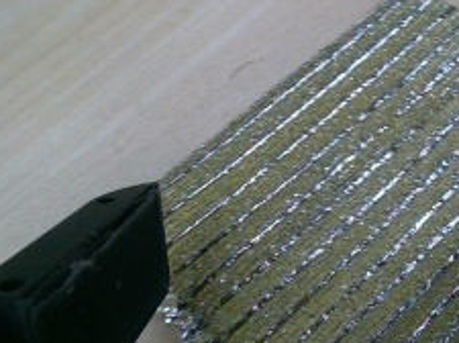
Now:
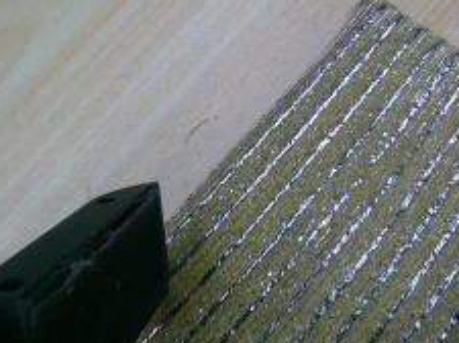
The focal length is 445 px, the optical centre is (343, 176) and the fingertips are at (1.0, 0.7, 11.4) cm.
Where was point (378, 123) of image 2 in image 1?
[407, 82]
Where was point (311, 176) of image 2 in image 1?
[343, 118]
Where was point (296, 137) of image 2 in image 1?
[334, 83]
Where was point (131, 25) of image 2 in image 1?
out of view
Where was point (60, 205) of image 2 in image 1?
[112, 115]
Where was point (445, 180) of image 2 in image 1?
out of view
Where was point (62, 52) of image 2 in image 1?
out of view
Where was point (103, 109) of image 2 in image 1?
[160, 37]
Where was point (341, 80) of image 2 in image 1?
[379, 40]
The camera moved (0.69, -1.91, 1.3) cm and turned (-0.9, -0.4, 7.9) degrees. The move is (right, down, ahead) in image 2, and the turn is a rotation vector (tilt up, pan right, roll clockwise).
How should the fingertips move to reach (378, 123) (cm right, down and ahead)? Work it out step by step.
Match in image 1: (407, 82)
Lens distortion: small
Without the rotation = (407, 82) rotated by (0.9, 0.4, -7.9) degrees = (396, 66)
Disparity in y = 66 - 123 = -57 px
Pixels from centre = 66 - 176 = -110 px
Depth = (focal length * move down - pixels from centre * move ahead) / disparity = (445 * (-1.91) - (-110) * 1.3) / (-57) = (-849.95 - (-143)) / (-57) = -706.95 / (-57) = 12.4 cm
Right of the camera = (x - centre x) * depth / focal length = (378 - 343) * 12.4 / 445 = 1.0 cm
Down from the camera = (y - centre y) * depth / focal length = (123 - 176) * 12.4 / 445 = -1.5 cm
From the fingertips = (right, down, depth) - fingertips = (1.0, -1.5, 12.4) - (1.0, 0.7, 11.4) = (0.0, -2.2, 1.0) cm
Would the fingertips close on that exact spot? no
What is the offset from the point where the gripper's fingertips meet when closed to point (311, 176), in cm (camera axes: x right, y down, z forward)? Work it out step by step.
Match in image 1: (343, 118)
Lens distortion: small
Without the rotation = (343, 118) rotated by (0.9, 0.4, -7.9) degrees = (338, 111)
Disparity in y = 111 - 176 = -65 px
Pixels from centre = 111 - 176 = -65 px
Depth = (focal length * move down - pixels from centre * move ahead) / disparity = (445 * (-1.91) - (-65) * 1.3) / (-65) = (-849.95 - (-84.5)) / (-65) = -765.45 / (-65) = 11.8 cm
Right of the camera = (x - centre x) * depth / focal length = (311 - 343) * 11.8 / 445 = -0.8 cm
Down from the camera = (y - centre y) * depth / focal length = (176 - 176) * 11.8 / 445 = 0.0 cm
From the fingertips = (right, down, depth) - fingertips = (-0.8, 0.0, 11.8) - (1.0, 0.7, 11.4) = (-1.8, -0.7, 0.4) cm
Would the fingertips close on that exact spot? maybe
